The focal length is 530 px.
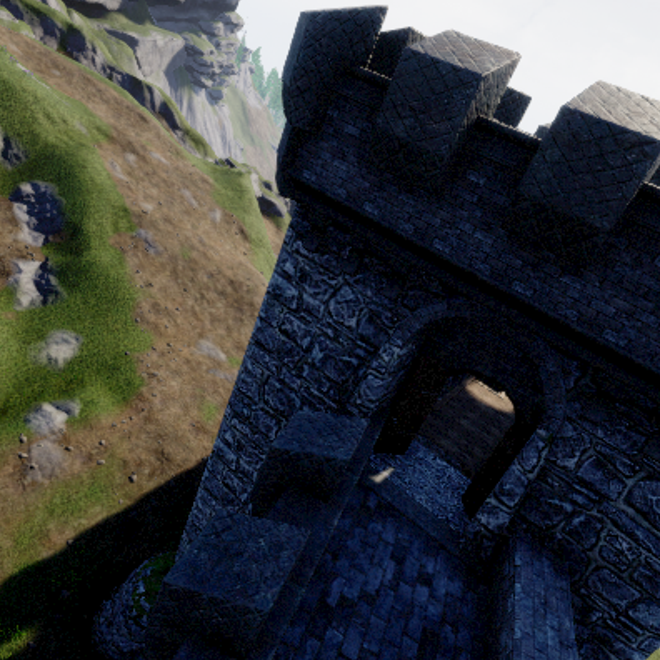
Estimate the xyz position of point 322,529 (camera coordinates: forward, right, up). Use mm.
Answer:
(8114, -130, -3070)

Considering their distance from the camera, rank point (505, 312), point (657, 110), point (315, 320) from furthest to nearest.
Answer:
point (315, 320) > point (505, 312) > point (657, 110)

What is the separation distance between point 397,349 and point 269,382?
11.7 feet

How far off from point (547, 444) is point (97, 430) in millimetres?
19608

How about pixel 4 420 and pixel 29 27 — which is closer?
pixel 4 420

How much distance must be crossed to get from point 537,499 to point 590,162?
574 centimetres

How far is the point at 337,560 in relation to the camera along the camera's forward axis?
9.04m

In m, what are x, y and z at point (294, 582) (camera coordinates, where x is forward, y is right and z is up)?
(7.11, -0.50, -3.43)

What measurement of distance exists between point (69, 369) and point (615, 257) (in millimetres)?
25299

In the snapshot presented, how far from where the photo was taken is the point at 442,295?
32.4 feet

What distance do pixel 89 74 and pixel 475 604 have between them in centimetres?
5355

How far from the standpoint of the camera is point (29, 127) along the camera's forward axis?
36771mm

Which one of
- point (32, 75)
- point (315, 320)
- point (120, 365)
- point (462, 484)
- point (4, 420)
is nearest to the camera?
point (315, 320)

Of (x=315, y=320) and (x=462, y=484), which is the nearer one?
(x=315, y=320)

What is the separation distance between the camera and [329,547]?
924cm

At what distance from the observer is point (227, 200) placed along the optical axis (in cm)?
4421

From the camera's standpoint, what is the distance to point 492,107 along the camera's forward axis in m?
8.82

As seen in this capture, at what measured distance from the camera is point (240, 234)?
42.6m

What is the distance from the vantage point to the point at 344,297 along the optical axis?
10988mm

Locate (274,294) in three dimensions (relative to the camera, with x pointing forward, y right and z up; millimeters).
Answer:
(11940, -1277, 792)

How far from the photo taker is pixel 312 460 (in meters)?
8.42

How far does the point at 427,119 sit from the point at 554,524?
23.7 feet

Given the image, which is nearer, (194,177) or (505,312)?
(505,312)
